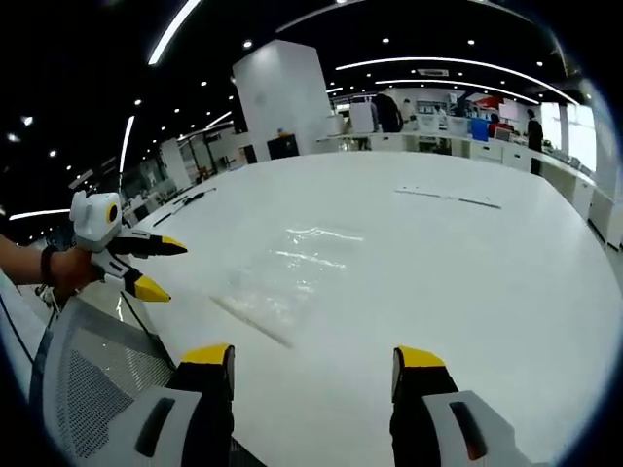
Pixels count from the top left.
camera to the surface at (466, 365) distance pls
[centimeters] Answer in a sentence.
The surface at (466, 365) has a depth from the camera of 13.0 cm.
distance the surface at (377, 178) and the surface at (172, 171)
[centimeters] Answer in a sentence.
The estimated distance from the surface at (172, 171) to the surface at (377, 178) is 534.4 cm.
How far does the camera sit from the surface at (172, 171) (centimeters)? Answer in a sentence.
The surface at (172, 171) sits 405.4 cm from the camera.
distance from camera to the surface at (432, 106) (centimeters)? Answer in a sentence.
The range from the camera to the surface at (432, 106) is 382.9 cm.
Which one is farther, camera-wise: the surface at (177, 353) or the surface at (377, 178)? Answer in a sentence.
Between the surface at (177, 353) and the surface at (377, 178), the greater distance from the camera belongs to the surface at (377, 178).
